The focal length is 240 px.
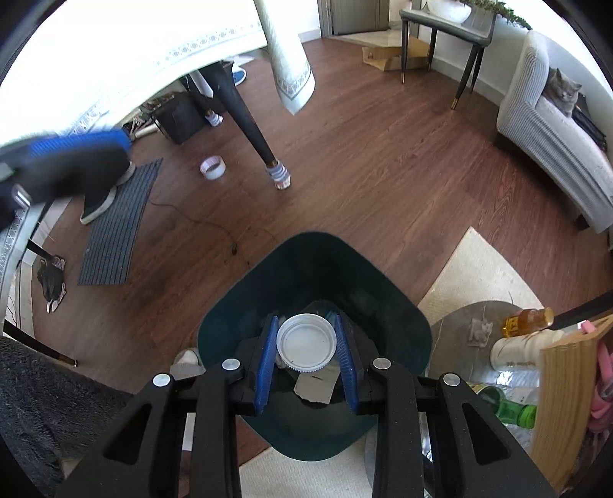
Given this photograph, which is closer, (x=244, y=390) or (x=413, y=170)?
(x=244, y=390)

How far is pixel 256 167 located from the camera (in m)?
0.717

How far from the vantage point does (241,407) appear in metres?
0.065

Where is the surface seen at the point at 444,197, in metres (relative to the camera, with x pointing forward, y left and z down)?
(0.604, -0.416, -0.183)

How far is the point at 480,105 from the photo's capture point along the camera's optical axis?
0.803 m

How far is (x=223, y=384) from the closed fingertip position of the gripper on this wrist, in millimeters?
69

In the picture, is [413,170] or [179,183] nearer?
[413,170]

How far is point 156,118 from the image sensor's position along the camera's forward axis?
2.219ft

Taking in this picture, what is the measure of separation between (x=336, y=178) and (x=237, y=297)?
19.96 inches

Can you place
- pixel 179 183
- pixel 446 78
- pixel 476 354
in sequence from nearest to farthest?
1. pixel 476 354
2. pixel 179 183
3. pixel 446 78

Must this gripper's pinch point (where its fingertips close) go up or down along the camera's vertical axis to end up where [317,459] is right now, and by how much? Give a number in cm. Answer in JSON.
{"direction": "down", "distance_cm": 17.1}

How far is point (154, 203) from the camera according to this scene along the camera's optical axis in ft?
2.378

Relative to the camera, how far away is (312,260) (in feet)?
1.115

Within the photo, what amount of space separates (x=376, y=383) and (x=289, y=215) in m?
0.585

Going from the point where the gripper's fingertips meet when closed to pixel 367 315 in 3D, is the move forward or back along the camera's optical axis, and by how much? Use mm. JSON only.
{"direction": "forward", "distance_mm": 265}

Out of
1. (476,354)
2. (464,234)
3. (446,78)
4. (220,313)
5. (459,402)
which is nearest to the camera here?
(459,402)

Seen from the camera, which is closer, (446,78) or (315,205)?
(315,205)

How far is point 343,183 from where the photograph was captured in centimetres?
65.3

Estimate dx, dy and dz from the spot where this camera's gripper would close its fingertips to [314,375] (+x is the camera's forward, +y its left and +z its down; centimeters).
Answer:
(30.4, -1.6, 20.0)

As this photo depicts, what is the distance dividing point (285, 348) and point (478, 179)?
2.793ft

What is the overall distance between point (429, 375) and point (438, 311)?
0.203m

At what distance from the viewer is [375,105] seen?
31.76 inches

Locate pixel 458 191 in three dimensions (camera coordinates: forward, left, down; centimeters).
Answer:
(60.7, -48.0, -21.1)

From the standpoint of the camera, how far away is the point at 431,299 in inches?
19.62

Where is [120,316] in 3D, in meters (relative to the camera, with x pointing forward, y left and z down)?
(0.573, 0.604, 0.191)

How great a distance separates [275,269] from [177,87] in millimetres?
862

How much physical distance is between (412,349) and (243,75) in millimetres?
1500
